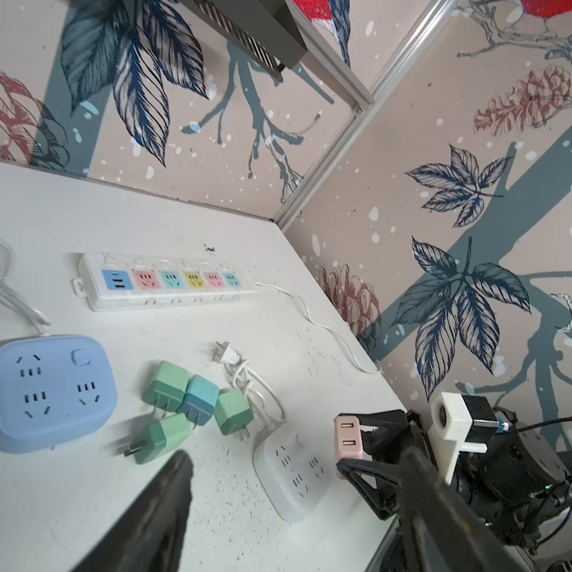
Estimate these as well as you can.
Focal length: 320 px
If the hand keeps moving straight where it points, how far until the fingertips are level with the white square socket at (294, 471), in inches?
8.3 in
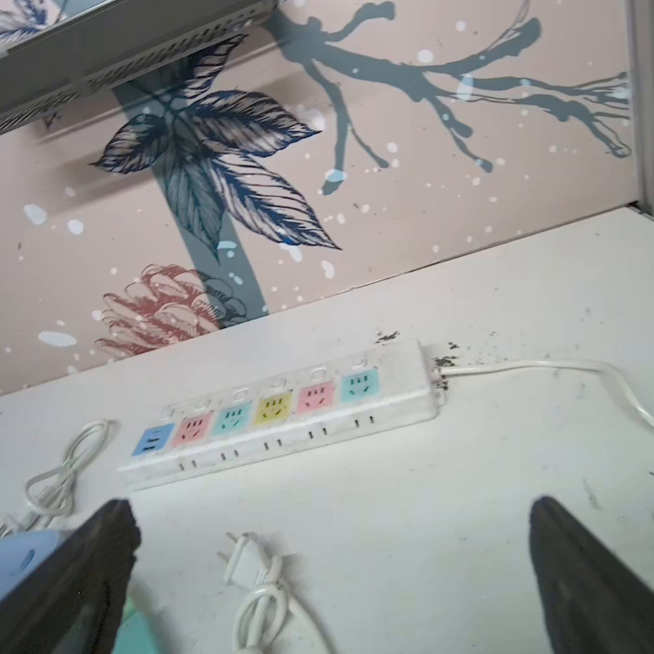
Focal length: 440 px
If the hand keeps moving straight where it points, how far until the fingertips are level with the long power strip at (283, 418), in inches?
9.1 in
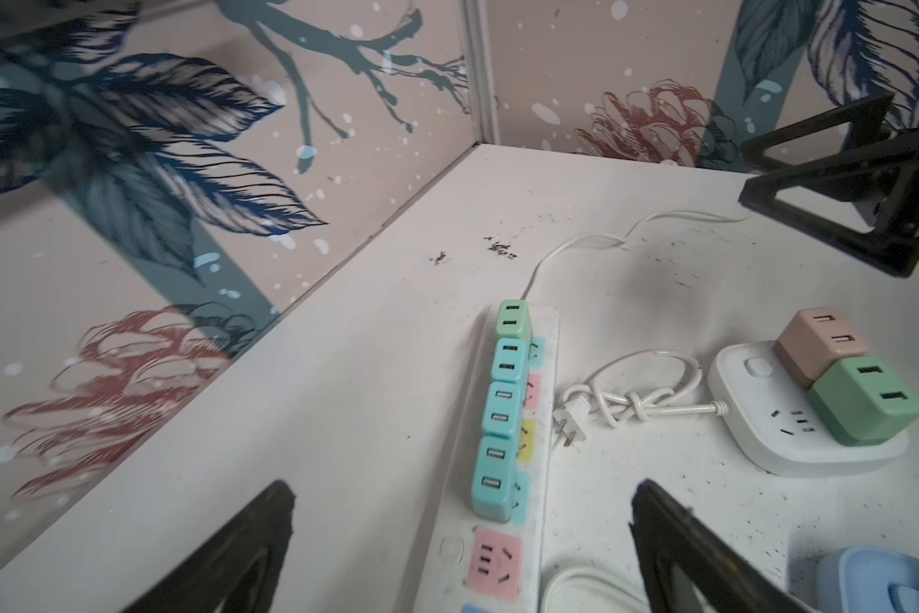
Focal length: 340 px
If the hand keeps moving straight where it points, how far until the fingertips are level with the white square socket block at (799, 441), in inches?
4.5 in
